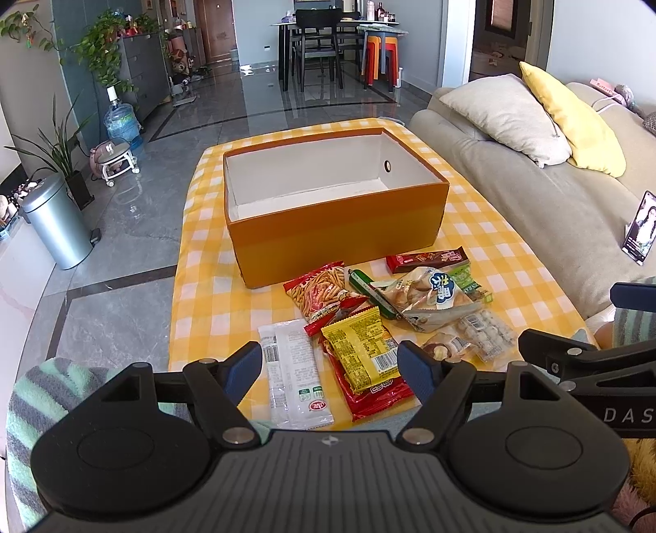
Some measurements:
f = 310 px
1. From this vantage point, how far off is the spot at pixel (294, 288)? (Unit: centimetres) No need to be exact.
~39 cm
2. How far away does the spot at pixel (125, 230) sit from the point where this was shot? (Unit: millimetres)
~1194 mm
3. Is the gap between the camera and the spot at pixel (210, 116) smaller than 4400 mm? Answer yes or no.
yes
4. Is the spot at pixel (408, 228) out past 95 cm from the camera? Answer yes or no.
no
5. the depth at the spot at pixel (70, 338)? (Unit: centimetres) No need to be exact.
~80 cm
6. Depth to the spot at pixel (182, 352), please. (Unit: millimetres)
~347 mm
